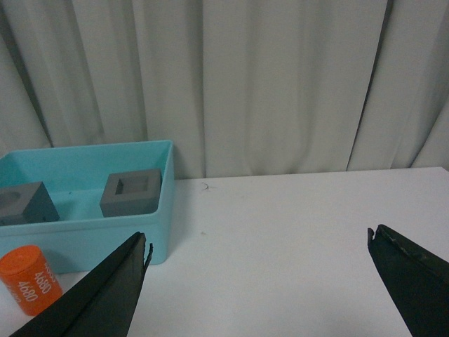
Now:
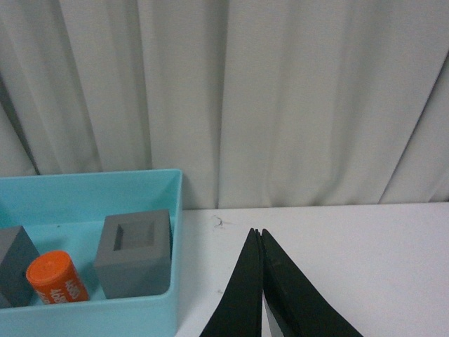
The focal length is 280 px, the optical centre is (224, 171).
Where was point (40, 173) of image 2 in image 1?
[54, 146]
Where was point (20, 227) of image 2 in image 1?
[41, 182]
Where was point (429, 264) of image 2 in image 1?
[383, 212]
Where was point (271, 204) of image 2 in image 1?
[252, 173]
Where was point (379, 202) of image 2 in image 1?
[346, 169]
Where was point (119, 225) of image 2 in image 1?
[120, 180]
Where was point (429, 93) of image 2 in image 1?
[371, 67]
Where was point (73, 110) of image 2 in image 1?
[82, 91]
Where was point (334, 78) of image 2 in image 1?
[293, 58]
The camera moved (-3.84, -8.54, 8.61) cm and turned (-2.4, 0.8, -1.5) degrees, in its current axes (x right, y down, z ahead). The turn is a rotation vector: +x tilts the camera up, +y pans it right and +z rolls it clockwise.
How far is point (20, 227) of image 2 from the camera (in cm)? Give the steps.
In image 1: (41, 182)
Lens distortion: small
Without the rotation = (41, 182) rotated by (2.4, -0.8, 1.5) degrees = (35, 165)
Parallax in y = 165 - 227 = -62 px
Pixels from centre = 165 - 171 = -6 px
Depth = (focal length * move down - pixels from centre * move ahead) / parallax = (280 * (-8.54) - (-6) * 8.61) / (-62) = (-2391.2 - (-51.66)) / (-62) = -2339.54 / (-62) = 37.7 cm
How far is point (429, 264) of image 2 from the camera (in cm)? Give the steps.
In image 1: (383, 212)
Lens distortion: small
Without the rotation = (383, 212) rotated by (2.4, -0.8, 1.5) degrees = (376, 204)
Parallax in y = 204 - 264 = -60 px
Pixels from centre = 204 - 171 = 33 px
Depth = (focal length * move down - pixels from centre * move ahead) / parallax = (280 * (-8.54) - 33 * 8.61) / (-60) = (-2391.2 - 284.13) / (-60) = -2675.33 / (-60) = 44.6 cm
